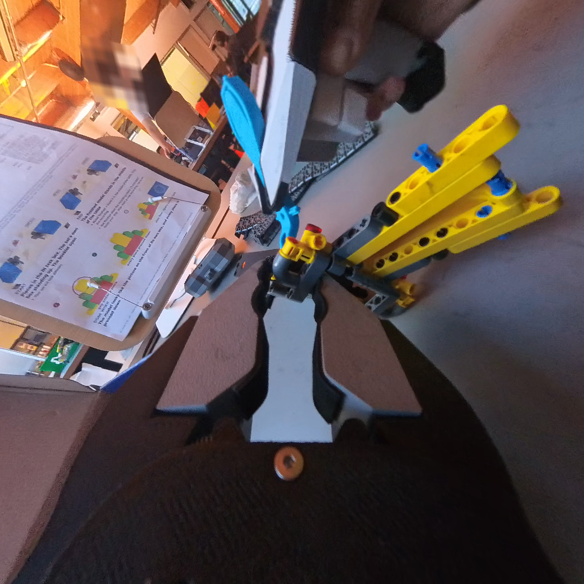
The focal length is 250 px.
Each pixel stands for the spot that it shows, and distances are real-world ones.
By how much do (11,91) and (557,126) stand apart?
7481 mm

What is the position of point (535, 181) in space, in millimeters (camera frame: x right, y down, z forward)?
(137, -62, 138)

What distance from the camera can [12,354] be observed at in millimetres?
3660

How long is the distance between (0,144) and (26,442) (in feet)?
1.580

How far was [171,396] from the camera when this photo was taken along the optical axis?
0.066 metres

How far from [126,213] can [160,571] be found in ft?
1.570

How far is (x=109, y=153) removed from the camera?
424mm

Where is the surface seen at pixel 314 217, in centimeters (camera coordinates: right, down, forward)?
(2.7, -8.9, 29.2)

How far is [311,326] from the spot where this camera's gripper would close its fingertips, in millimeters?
75

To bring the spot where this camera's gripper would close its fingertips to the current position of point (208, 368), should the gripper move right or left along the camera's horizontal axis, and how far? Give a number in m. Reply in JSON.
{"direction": "left", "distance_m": 0.025}

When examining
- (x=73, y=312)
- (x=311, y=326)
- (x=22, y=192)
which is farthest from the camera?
(x=22, y=192)

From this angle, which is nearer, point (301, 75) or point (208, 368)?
point (208, 368)

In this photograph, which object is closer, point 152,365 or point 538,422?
point 152,365

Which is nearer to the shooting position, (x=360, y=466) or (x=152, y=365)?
(x=360, y=466)

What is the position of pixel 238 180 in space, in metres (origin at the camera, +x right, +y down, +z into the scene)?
(-0.108, -0.227, 0.498)

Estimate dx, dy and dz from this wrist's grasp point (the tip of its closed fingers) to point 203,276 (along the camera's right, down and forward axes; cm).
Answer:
(-14.0, -0.9, 23.9)

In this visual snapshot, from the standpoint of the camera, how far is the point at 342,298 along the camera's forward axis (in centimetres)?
10.4

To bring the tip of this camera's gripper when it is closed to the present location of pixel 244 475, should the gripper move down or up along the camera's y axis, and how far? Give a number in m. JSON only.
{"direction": "down", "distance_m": 0.051}

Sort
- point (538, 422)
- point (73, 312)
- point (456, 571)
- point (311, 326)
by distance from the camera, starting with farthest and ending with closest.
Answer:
1. point (73, 312)
2. point (311, 326)
3. point (538, 422)
4. point (456, 571)

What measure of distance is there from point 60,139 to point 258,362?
589 mm

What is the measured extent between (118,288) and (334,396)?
0.410 meters

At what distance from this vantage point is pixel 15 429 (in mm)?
336

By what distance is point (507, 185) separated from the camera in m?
0.085

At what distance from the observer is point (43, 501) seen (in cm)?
30.9

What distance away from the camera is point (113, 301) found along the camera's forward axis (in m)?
0.365

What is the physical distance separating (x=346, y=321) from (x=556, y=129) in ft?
0.586

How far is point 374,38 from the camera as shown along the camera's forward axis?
14.6cm
